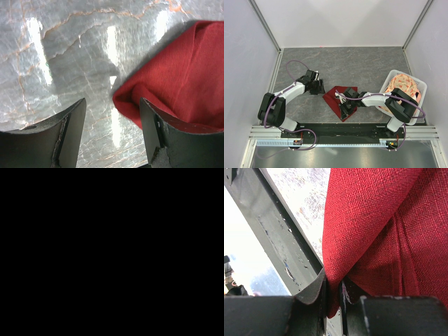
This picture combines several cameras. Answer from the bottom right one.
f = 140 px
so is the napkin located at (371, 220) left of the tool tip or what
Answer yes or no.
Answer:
No.
